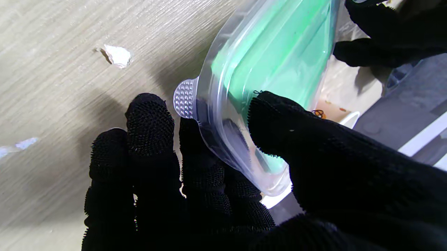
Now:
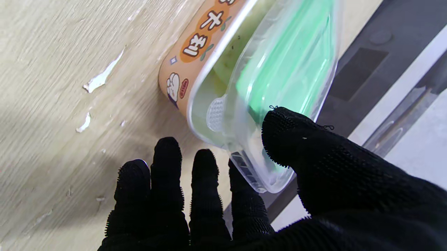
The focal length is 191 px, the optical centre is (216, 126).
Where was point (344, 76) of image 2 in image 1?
hidden
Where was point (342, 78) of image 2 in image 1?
hidden
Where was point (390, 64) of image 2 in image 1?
hidden
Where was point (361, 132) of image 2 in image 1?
hidden
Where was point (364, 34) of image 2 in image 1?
[360, 120]
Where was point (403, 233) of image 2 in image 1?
on the gripper
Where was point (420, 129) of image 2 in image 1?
hidden
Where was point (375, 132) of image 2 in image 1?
hidden
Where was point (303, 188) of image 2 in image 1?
on the gripper
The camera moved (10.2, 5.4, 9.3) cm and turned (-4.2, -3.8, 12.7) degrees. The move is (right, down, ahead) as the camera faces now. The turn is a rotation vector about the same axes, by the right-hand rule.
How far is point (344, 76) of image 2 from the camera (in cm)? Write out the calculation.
Match in image 1: hidden, so can't triangulate
Estimated depth: about 41.2 cm
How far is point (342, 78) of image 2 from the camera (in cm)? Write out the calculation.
Match in image 1: hidden, so can't triangulate
Estimated depth: about 41.3 cm
